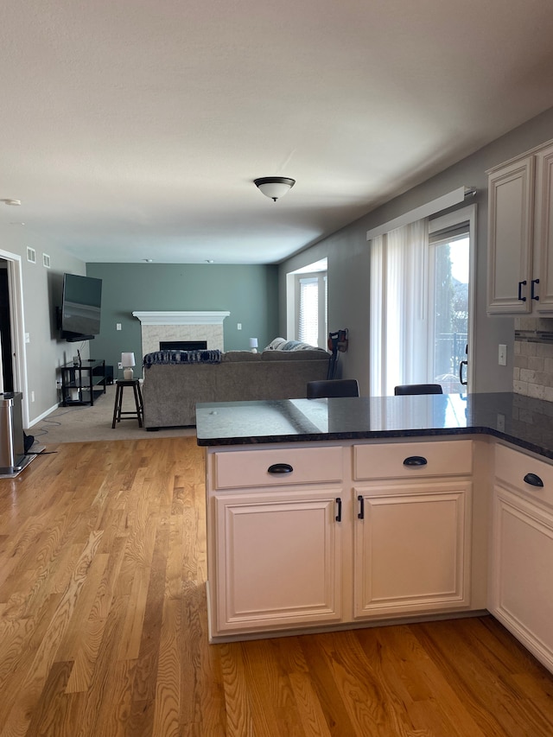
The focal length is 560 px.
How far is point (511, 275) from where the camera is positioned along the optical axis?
2.68 meters

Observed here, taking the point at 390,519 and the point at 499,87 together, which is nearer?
the point at 390,519

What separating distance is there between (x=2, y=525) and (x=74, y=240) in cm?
541

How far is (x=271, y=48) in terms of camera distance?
2.27 meters

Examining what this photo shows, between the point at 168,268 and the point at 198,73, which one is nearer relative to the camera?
the point at 198,73

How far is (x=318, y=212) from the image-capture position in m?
5.86

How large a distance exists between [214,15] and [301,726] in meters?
2.46

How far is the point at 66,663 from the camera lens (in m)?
2.13

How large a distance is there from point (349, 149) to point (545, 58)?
1433 mm

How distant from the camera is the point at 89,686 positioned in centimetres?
200

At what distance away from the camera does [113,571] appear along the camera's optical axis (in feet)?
9.51

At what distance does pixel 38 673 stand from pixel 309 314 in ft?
26.8

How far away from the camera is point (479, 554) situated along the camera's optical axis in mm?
2334

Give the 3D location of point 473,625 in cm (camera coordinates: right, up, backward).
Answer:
(83, -109, -235)

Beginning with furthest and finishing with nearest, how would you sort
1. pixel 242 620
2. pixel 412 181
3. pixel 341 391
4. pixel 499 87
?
pixel 412 181
pixel 341 391
pixel 499 87
pixel 242 620

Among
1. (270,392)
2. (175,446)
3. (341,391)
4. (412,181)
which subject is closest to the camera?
(341,391)

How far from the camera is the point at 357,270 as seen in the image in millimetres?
6258

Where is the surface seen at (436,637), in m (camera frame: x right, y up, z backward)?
(0.65, -1.10, -2.27)

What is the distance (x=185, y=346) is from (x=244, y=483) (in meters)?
9.36

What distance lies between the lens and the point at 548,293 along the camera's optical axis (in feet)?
7.97

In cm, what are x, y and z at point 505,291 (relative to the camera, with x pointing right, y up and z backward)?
(113, 38, -274)

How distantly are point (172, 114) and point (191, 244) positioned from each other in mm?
5363

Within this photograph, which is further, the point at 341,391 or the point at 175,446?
the point at 175,446
